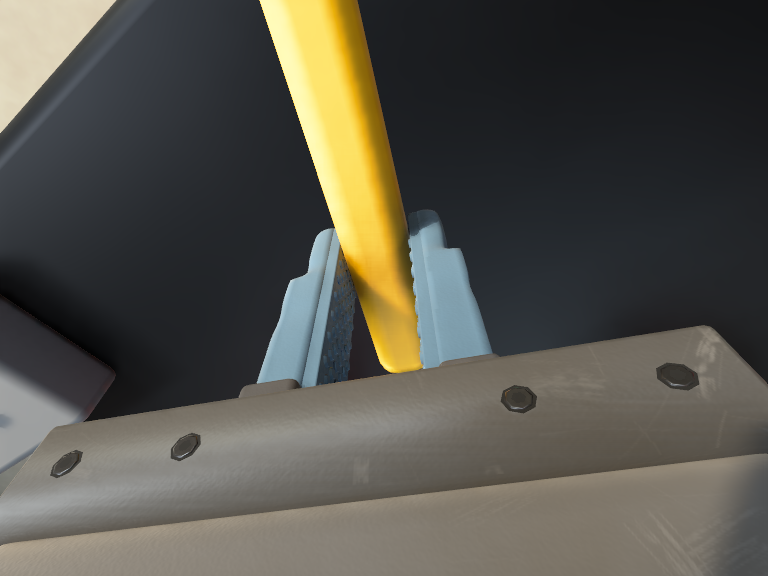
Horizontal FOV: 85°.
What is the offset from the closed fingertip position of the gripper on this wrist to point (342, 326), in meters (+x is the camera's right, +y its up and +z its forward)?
(-0.011, -0.027, -0.035)

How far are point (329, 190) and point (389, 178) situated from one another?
1.7cm

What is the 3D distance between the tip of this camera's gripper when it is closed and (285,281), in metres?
0.149

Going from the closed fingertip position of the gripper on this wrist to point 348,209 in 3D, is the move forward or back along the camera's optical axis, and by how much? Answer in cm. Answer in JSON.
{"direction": "back", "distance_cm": 3.1}

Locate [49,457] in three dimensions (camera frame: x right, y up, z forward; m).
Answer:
(-0.055, -0.028, 0.069)

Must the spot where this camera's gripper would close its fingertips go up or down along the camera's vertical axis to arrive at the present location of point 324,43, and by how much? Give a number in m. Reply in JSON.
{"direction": "up", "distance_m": 0.040}

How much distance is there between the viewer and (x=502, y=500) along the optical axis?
0.156ft

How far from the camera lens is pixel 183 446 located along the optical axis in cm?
6.4

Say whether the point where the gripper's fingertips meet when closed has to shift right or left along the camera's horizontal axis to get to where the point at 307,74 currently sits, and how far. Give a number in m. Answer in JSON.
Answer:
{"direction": "left", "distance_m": 0.017}

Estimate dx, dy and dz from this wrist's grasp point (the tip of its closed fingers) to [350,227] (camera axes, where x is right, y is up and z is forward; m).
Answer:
(-0.009, 0.002, -0.028)

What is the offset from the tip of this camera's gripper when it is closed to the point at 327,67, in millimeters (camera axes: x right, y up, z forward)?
(-12, 36, -52)

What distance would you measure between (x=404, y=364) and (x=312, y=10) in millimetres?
112

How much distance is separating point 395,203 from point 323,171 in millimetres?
23

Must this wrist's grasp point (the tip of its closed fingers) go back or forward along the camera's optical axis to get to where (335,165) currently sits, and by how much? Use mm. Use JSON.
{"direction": "back", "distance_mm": 38}

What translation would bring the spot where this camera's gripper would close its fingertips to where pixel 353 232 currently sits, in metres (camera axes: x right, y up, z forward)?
(-0.008, 0.001, -0.027)

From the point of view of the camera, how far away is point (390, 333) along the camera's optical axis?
0.147 meters

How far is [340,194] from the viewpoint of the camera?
11.8 cm

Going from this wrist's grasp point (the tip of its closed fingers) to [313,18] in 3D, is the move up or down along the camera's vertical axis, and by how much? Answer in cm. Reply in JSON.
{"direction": "up", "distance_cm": 4.4}

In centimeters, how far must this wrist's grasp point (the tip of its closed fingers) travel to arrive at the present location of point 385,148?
4.3

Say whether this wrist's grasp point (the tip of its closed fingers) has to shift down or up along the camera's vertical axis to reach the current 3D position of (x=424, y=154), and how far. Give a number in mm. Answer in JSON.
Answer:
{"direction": "up", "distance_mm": 59}
